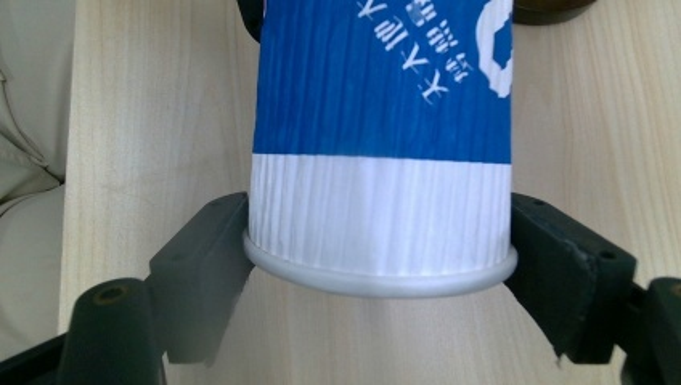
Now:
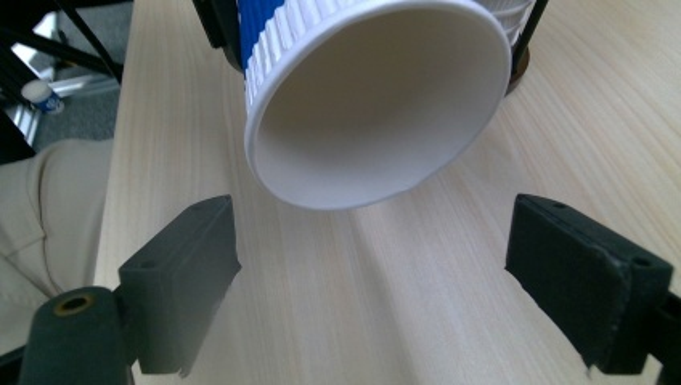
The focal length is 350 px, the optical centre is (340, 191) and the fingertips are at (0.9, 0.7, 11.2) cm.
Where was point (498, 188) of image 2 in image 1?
[525, 136]
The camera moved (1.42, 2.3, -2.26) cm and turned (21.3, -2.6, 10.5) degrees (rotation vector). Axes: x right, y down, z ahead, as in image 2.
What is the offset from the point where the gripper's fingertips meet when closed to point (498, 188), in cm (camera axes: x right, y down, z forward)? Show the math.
Same point in image 1: (525, 136)
Lens distortion: small
Corrected for the turn = (525, 136) rotated by (-21.3, 2.6, -10.5) degrees = (543, 232)
Disparity in x = 543 - 498 = 45 px
Pixels from centre = 543 - 340 = 203 px
Depth = (focal length · move right - pixels from centre · move ahead) / disparity = (350 · 1.42 - 203 · (-2.26)) / 45 = (497 - (-458.78)) / 45 = 955.78 / 45 = 21.2 cm
Right of the camera = (x - centre x) · depth / focal length = (498 - 340) · 21.2 / 350 = 9.6 cm
Down from the camera = (y - centre y) · depth / focal length = (188 - 191) · 21.2 / 350 = -0.2 cm
From the fingertips = (right, down, depth) - fingertips = (9.6, -0.2, 21.2) - (0.9, 0.7, 11.2) = (8.7, -0.9, 10.0) cm
Would the fingertips close on that exact spot? no
